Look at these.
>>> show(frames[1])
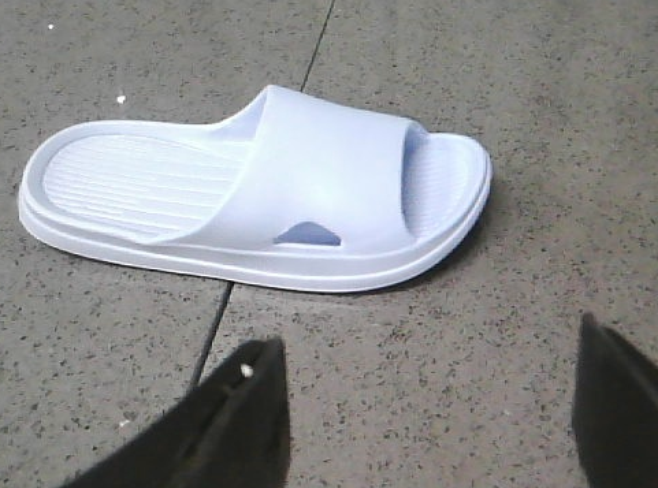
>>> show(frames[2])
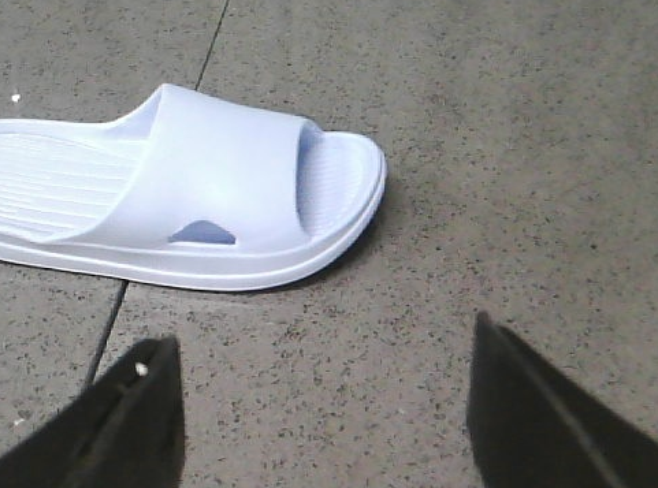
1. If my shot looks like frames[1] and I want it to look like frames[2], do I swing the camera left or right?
right
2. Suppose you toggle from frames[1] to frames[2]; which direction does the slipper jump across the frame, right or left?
left
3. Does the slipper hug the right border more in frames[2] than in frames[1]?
no
